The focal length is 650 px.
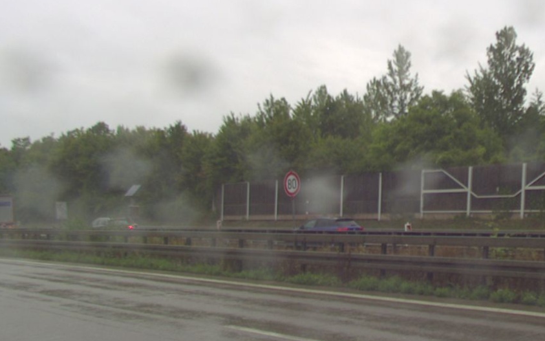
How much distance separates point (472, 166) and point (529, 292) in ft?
105

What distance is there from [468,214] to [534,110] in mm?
24904

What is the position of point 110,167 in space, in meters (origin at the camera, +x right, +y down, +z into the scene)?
(-19.20, -0.28, 82.81)

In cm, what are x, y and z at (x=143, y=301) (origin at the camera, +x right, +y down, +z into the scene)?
(-236, 238, 1249)

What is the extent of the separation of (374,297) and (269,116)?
160 feet

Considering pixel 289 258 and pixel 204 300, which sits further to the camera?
pixel 289 258

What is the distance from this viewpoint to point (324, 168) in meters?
51.3

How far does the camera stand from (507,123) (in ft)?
188

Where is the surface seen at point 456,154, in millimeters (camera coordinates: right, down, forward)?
(12536, -1089, 42870)

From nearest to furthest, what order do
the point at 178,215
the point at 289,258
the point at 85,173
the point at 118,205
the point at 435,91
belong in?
the point at 289,258 → the point at 435,91 → the point at 178,215 → the point at 118,205 → the point at 85,173

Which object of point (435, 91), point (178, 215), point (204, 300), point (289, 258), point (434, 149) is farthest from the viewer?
point (178, 215)

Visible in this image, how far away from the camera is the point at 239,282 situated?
54.9ft

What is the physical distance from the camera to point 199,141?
70778mm

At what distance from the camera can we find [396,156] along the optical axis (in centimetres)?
4891

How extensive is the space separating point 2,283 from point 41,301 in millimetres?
4629

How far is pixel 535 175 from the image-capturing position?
37120 mm

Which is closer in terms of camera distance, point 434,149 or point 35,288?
point 35,288

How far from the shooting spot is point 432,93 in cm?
4940

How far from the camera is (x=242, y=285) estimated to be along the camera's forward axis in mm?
14675

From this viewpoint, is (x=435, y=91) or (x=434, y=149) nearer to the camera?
(x=434, y=149)

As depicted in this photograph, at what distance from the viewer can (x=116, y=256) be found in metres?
23.0

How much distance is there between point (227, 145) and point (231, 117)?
420 centimetres

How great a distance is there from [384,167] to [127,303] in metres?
37.1
